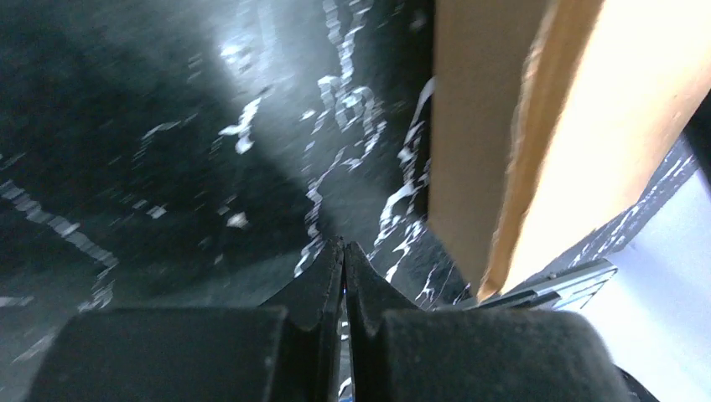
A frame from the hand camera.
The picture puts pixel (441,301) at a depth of 27 centimeters.
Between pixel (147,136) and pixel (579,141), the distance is 12 centimeters.
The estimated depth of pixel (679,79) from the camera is 12 centimeters.
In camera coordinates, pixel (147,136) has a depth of 9 centimeters.
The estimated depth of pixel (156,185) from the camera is 10 centimeters.
